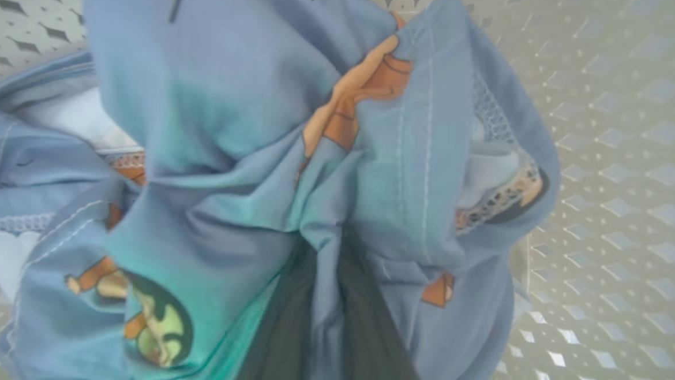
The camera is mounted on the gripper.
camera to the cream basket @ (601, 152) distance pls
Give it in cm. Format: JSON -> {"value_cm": 13.5}
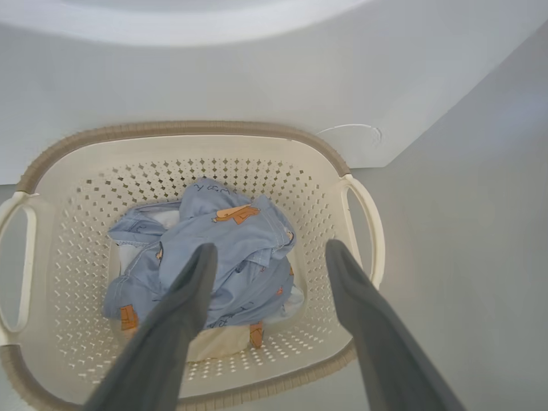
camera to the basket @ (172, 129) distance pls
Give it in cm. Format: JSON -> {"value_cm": 25.3}
